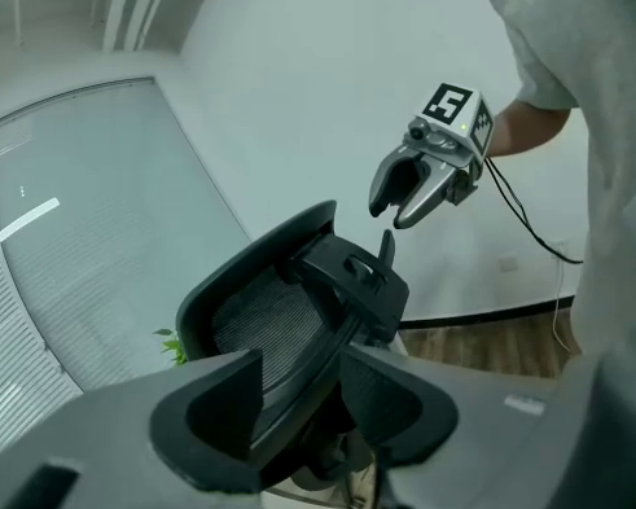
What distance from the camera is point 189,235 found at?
92.9 centimetres

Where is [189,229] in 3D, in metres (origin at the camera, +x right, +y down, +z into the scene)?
(-0.701, -0.140, 0.935)

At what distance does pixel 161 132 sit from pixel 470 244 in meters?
1.89

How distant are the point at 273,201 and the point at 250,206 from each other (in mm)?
211

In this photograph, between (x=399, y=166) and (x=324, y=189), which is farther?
(x=324, y=189)

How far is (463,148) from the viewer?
8.36 inches

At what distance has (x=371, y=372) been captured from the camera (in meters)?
0.09

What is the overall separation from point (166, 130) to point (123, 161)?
0.37 metres

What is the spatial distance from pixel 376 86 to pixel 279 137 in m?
0.57

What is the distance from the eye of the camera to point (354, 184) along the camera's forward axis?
0.97 m

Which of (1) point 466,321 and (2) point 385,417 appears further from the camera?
(1) point 466,321

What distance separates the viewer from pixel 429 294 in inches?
44.46

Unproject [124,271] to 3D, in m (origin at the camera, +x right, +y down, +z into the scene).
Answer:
(-0.881, 0.075, 0.647)

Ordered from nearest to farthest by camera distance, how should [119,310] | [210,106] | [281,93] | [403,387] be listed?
[403,387]
[119,310]
[281,93]
[210,106]

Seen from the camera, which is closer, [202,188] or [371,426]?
[371,426]

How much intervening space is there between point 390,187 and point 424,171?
1.98 inches

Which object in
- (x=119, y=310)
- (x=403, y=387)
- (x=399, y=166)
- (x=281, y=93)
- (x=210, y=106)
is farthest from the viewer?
(x=210, y=106)

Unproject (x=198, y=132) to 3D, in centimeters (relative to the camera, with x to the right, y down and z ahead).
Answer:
(-85.7, -91.8, 115.2)

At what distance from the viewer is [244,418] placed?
8.4cm

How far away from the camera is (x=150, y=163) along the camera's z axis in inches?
32.36

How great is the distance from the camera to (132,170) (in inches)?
29.13

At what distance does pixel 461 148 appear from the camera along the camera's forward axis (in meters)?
0.21

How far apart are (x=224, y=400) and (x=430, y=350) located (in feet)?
4.62
